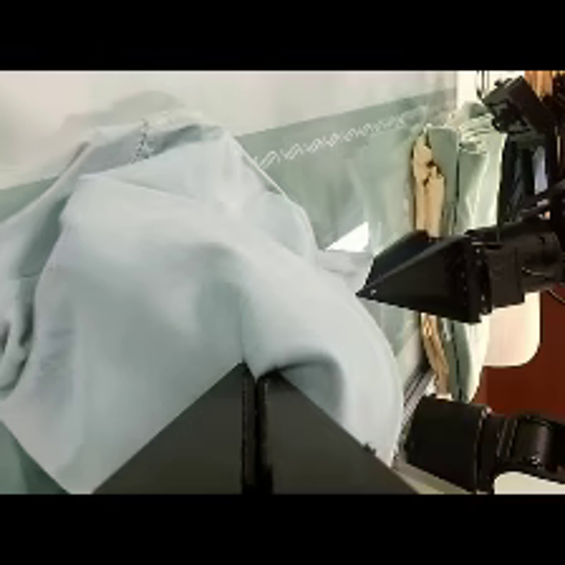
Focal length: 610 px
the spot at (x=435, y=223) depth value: 612 millimetres.
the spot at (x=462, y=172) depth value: 605 millimetres.
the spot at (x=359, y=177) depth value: 504 millimetres.
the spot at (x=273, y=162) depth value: 386 millimetres.
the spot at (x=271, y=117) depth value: 384 millimetres.
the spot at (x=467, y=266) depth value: 404 millimetres.
